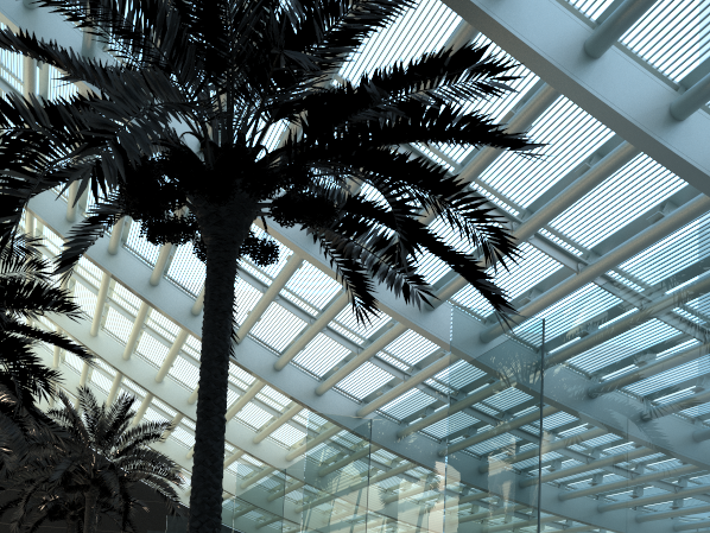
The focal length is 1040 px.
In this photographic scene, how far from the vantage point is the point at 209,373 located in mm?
8197

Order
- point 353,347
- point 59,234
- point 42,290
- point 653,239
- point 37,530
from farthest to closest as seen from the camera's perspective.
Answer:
point 37,530 > point 59,234 > point 353,347 > point 42,290 > point 653,239

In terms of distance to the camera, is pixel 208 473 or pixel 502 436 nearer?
pixel 502 436

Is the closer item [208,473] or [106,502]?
[208,473]

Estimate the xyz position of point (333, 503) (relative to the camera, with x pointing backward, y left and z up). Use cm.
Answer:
(-762, 17, -177)

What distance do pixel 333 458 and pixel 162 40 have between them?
10.6 feet

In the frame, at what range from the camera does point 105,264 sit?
20213 millimetres

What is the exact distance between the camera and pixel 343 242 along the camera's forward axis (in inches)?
391

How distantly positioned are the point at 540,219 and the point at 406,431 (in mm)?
5396

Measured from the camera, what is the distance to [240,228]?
28.2 feet

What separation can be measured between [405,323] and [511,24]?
6.43 m

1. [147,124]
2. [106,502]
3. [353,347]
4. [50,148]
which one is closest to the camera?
[147,124]

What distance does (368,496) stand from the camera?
25.3 feet

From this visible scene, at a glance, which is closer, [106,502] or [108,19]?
[108,19]

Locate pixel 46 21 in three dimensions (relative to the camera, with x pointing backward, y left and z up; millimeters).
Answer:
(-14792, 4099, 3163)

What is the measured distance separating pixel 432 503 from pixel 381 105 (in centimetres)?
372

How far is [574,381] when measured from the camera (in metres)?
4.93

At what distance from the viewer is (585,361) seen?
4.86 metres

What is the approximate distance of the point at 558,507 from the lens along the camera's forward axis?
191 inches

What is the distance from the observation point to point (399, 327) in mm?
16146

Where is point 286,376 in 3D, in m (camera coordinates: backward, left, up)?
(-20.57, 1.36, -2.18)

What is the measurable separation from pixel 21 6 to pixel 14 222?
854 cm

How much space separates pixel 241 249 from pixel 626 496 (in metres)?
5.66
